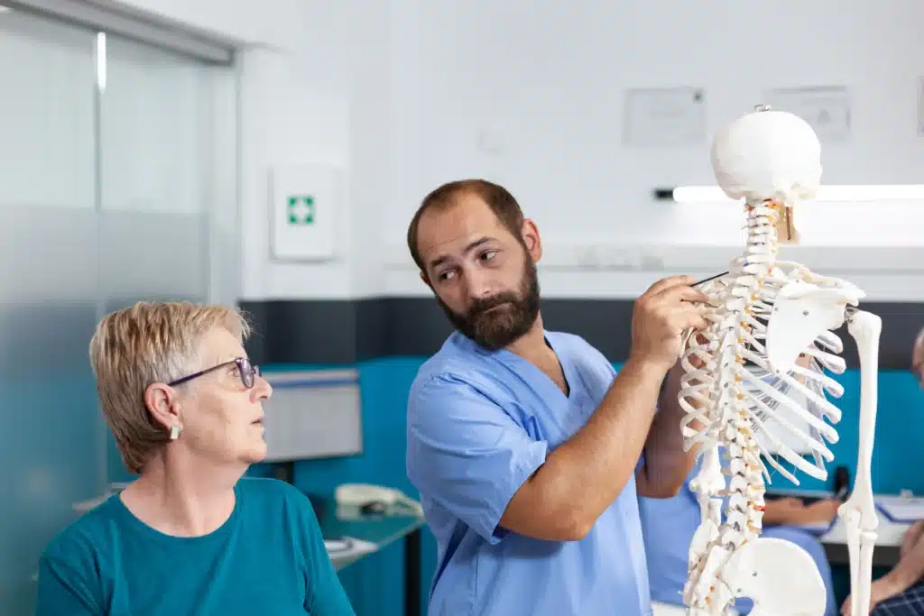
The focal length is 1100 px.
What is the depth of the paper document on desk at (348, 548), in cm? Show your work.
Edge pixels: (327, 551), (376, 544)
Real span ≈ 13.2 cm
Span in pixels = sqrt((376 - 327)^2 + (551 - 544)^2) = 49 px
Distance from the camera = focal length * real span / span in pixels = 1100 * 13.2 / 49 = 296.3 cm
